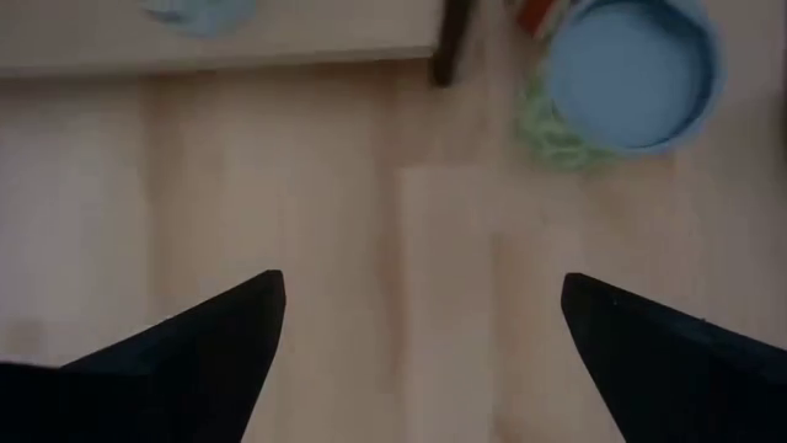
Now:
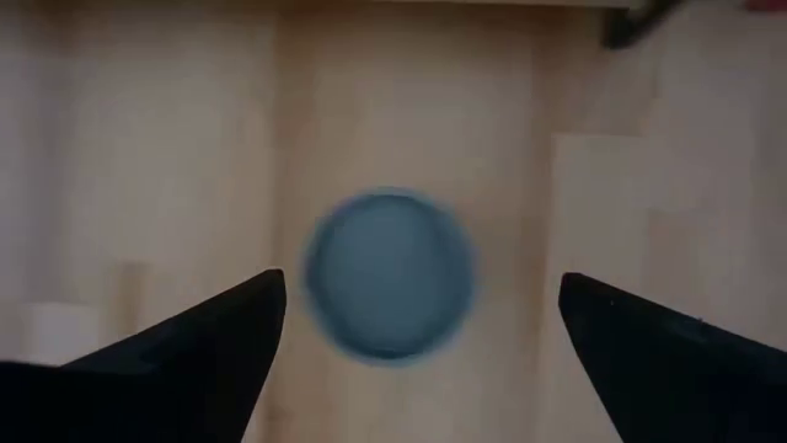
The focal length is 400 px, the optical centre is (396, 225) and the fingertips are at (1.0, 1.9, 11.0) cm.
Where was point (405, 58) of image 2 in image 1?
[263, 115]
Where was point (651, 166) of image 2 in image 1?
[486, 189]
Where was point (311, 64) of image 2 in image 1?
[179, 128]
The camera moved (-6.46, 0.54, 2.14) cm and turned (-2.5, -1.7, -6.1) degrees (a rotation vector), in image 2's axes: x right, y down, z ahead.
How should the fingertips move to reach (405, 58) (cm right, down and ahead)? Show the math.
Match in image 1: (263, 115)
Lens distortion: small
Without the rotation = (263, 115) rotated by (2.5, 1.7, 6.1) degrees = (288, 84)
Disparity in x = 288 - 405 = -117 px
Pixels from centre = 288 - 396 = -108 px
Depth = (focal length × move right - pixels from centre × move ahead) / disparity = (400 × (-6.46) - (-108) × 2.14) / (-117) = (-2584 - (-231.12)) / (-117) = -2352.88 / (-117) = 20.1 cm
Right of the camera = (x - centre x) × depth / focal length = (405 - 396) × 20.1 / 400 = 0.5 cm
Down from the camera = (y - centre y) × depth / focal length = (58 - 225) × 20.1 / 400 = -8.4 cm
Offset = (right, down, depth) - fingertips = (0.5, -8.4, 20.1) - (1.0, 1.9, 11.0) = (-0.5, -10.3, 9.1) cm
Between the fingers? no
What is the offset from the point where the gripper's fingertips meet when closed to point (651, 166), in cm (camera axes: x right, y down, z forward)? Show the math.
Match in image 1: (486, 189)
Lens distortion: small
Without the rotation = (486, 189) rotated by (2.5, 1.7, 6.1) degrees = (503, 182)
Disparity in x = 503 - 651 = -148 px
Pixels from centre = 503 - 396 = 107 px
Depth = (focal length × move right - pixels from centre × move ahead) / disparity = (400 × (-6.46) - 107 × 2.14) / (-148) = (-2584 - 228.98) / (-148) = -2812.98 / (-148) = 19.0 cm
Right of the camera ≈ 12.3 cm
Down from the camera ≈ -2.8 cm
Offset = (right, down, depth) - fingertips = (12.3, -2.8, 19.0) - (1.0, 1.9, 11.0) = (11.3, -4.7, 8.0) cm
Between the fingers? no
